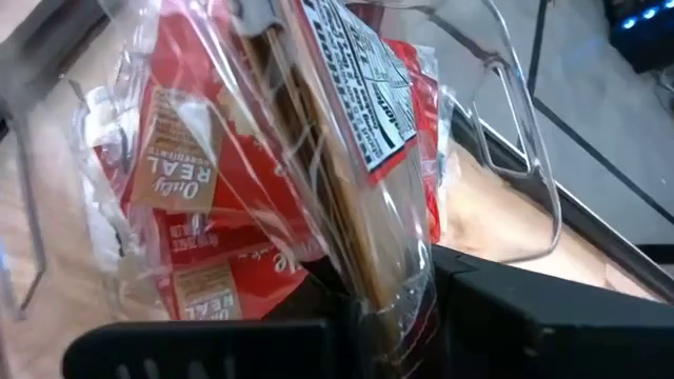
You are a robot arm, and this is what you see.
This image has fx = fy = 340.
- the depth at the surface at (655, 177)? Tell me briefly.
- In camera coordinates, the surface at (655, 177) has a depth of 217.3 centimeters.
- How far is the surface at (445, 261) away from the surface at (633, 50)? Tell me briefly.
- Straight-line distance, the surface at (445, 261) to the surface at (633, 50): 303.0 centimeters.
- Give the depth of the surface at (361, 271) relative to the camera. Tell me briefly.
- The surface at (361, 271) sits 6.5 centimeters from the camera.
